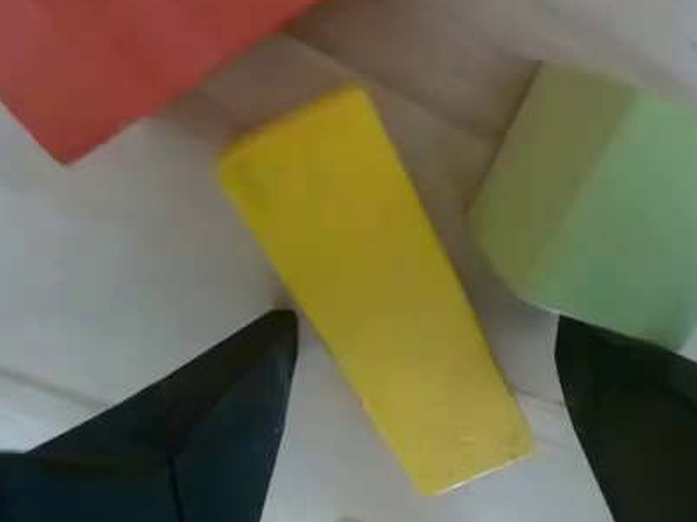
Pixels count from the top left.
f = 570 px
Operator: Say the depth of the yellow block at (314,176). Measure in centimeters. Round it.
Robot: 8cm.
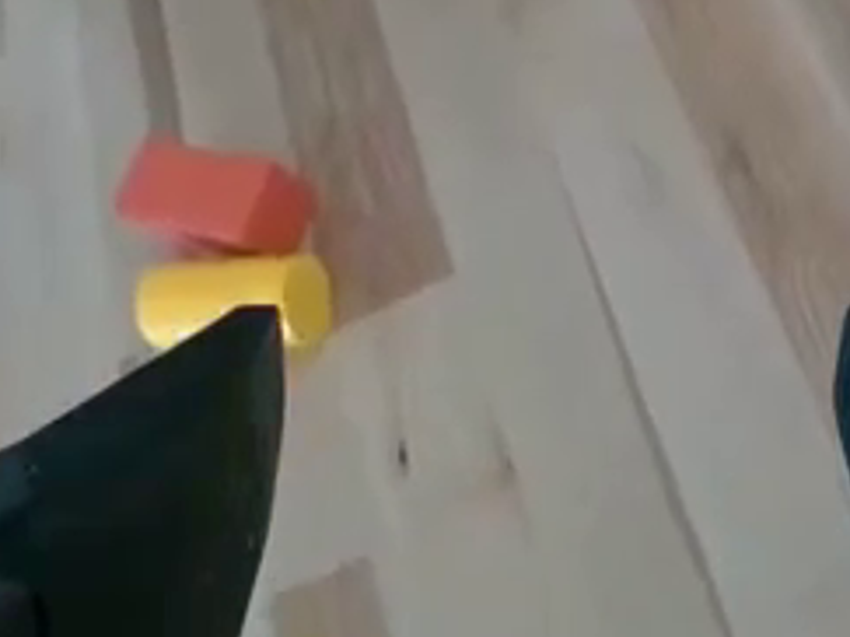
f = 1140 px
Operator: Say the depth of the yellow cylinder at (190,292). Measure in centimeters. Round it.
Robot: 38cm.
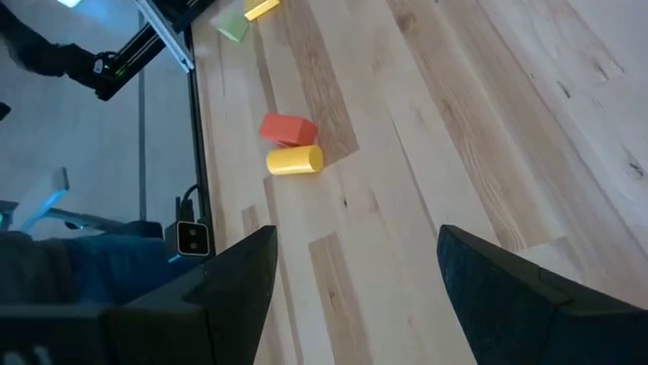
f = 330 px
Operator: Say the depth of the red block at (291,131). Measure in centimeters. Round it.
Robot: 37cm.
